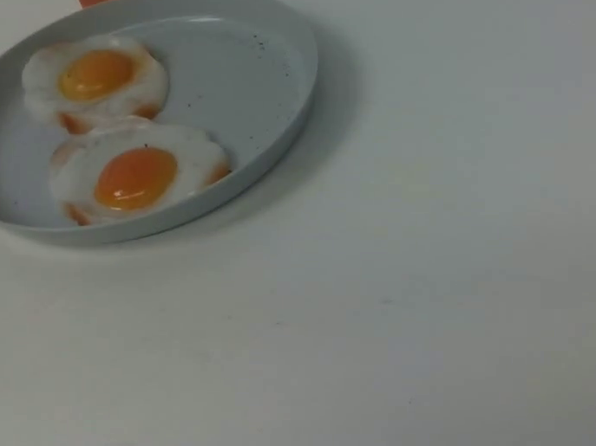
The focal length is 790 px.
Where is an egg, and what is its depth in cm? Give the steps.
Position in the image: (94, 78)
Edges: (24, 97), (164, 69)
Size in pixels = sqrt((164 - 24)^2 + (97 - 69)^2) = 143 px
Actual size ≈ 7.4 cm
Depth = focal length * actual size / size in pixels = 790 * 7.4 / 143 = 40.9 cm
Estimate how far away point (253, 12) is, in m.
0.437
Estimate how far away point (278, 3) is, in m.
0.424
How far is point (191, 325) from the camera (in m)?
0.302
